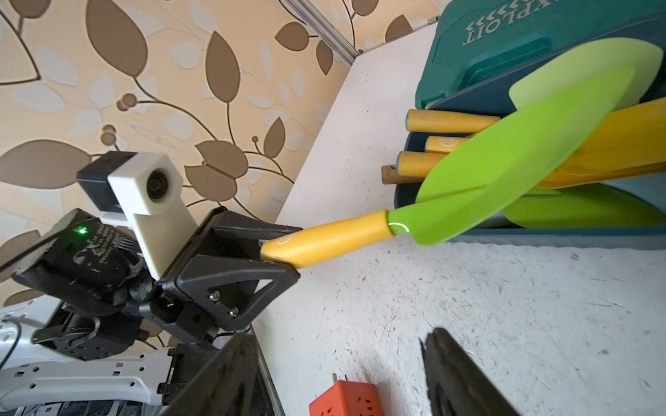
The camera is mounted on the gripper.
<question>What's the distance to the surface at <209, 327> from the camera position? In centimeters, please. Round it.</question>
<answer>Depth: 22 centimeters.</answer>
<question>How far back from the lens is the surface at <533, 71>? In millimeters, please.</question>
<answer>That's 233 millimeters.</answer>
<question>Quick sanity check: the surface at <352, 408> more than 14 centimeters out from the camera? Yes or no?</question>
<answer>yes</answer>
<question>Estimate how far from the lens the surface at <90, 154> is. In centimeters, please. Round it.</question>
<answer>Close to 57 centimeters.</answer>
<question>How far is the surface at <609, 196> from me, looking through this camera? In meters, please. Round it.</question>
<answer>That's 0.20 meters.</answer>
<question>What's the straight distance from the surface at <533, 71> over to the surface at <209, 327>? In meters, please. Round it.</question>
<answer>Best guess: 0.35 meters.</answer>
